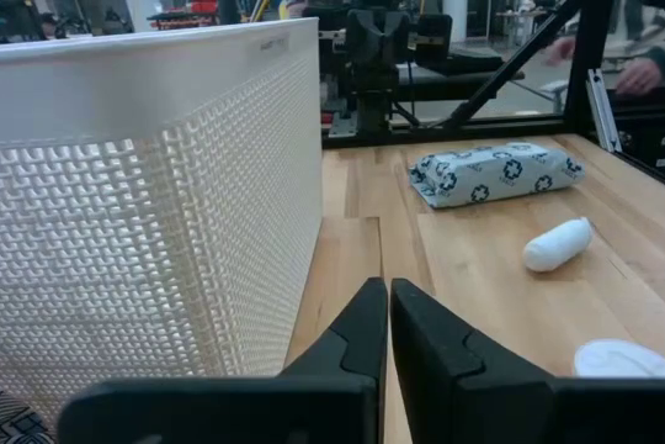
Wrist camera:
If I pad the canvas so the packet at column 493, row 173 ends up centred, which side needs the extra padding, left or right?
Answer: right
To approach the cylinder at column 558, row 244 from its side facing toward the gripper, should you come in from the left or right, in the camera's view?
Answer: left
